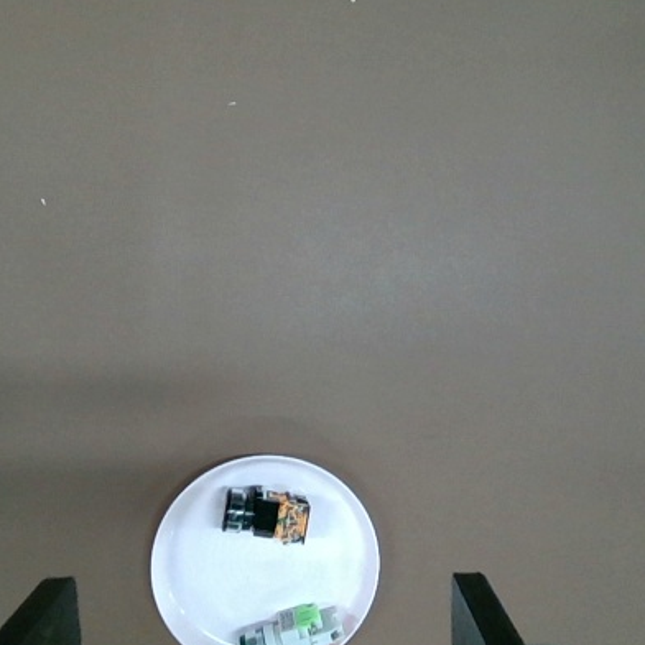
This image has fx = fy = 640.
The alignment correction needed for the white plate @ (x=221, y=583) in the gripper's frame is 6 centimetres left and 17 centimetres down.
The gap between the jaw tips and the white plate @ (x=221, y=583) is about 39 centimetres.
